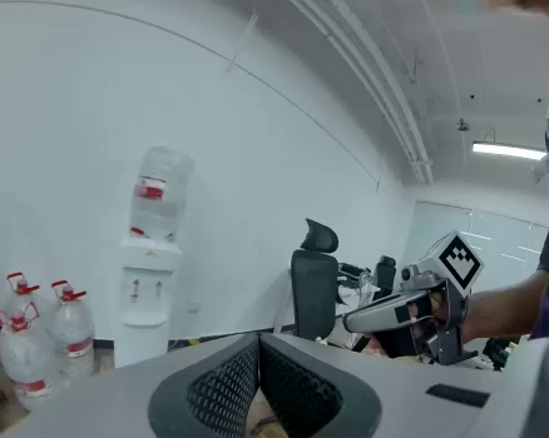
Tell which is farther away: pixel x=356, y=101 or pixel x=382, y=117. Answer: pixel x=382, y=117
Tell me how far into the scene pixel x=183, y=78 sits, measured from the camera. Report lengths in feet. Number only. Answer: 3.2
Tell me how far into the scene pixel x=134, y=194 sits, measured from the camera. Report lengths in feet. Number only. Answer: 2.5
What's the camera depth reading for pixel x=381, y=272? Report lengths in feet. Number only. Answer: 9.5
